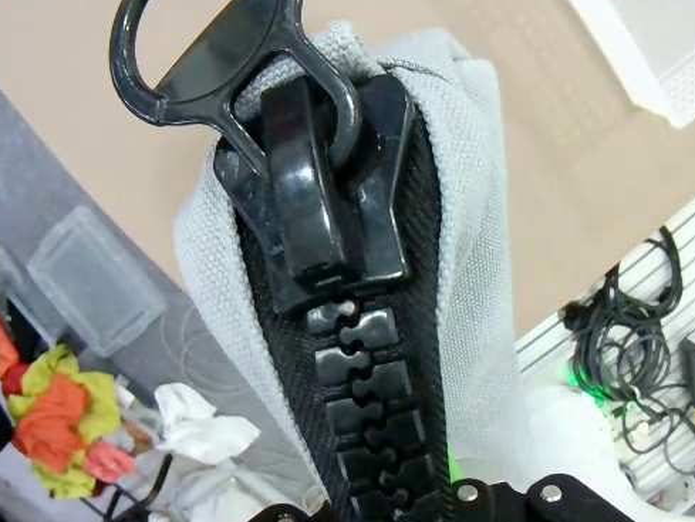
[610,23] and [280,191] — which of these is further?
[610,23]

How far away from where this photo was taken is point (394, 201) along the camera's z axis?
0.084 m

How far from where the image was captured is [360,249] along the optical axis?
0.267 feet

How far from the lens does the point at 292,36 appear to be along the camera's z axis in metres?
0.084

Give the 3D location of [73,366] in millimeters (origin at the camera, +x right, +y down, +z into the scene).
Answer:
(-813, 297, 1355)

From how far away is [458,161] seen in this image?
0.092 meters

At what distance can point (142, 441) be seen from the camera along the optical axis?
1.408m

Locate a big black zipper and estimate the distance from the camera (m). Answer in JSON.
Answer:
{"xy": [334, 226], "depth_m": 0.078}

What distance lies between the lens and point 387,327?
81 mm

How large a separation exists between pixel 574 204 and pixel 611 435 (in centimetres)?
35.7

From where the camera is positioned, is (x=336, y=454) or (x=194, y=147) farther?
(x=194, y=147)

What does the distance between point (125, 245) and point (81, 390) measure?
43.6cm

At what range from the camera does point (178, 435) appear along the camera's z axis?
1.478 metres

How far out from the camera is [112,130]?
1.330 feet

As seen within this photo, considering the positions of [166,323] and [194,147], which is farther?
[166,323]

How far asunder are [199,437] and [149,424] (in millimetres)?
168

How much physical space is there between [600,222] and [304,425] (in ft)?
1.445

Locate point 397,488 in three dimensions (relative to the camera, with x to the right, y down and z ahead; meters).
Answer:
(0.008, 0.038, 0.081)
